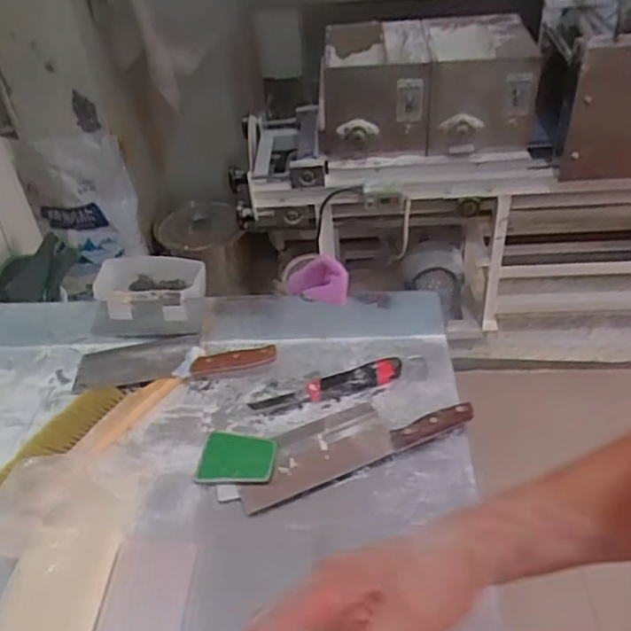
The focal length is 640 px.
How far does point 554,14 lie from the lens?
1.82 metres

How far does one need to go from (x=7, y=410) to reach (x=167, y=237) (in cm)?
135.8

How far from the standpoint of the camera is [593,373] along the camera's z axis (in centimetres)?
227.6

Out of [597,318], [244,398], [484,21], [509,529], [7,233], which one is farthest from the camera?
[597,318]

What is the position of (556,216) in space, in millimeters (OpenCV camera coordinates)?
(873, -358, 2322)

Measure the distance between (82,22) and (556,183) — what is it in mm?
1325

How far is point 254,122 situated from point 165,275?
919 mm

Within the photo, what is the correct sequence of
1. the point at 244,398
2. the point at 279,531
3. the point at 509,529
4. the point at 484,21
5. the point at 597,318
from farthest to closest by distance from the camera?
the point at 597,318
the point at 484,21
the point at 244,398
the point at 279,531
the point at 509,529

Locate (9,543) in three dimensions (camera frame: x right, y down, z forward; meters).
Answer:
(-0.349, 0.260, 0.730)

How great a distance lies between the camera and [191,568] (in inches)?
28.94

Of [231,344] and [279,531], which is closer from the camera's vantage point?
[279,531]

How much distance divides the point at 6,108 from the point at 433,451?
1.63 meters

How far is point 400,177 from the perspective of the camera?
173.5 cm

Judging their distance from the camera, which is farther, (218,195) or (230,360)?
(218,195)

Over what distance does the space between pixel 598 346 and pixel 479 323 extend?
467mm

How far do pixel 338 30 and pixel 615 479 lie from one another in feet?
4.84

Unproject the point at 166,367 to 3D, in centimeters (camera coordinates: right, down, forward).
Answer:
(-22.6, 7.9, 97.0)

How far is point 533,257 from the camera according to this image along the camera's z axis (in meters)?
2.37

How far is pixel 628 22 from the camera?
1.55 m

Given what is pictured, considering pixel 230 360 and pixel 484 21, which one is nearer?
pixel 230 360

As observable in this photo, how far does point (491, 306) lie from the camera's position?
2173 mm

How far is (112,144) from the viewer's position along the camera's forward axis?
1.85 m

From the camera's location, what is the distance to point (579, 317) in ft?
7.38
